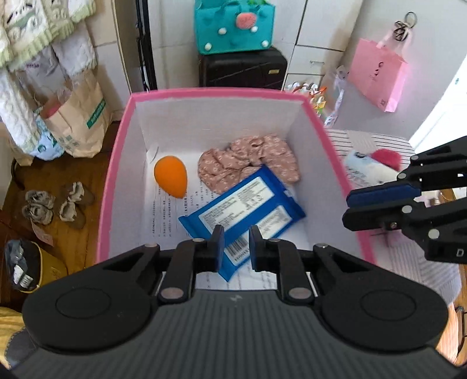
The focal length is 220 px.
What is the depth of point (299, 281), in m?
0.066
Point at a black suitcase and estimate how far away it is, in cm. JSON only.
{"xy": [261, 68], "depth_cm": 77.7}
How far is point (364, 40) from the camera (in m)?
0.735
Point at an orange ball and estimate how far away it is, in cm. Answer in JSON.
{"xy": [169, 169], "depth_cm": 24.5}
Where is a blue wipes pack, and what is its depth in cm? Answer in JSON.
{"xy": [260, 200], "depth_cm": 25.4}
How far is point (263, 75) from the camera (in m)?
0.808
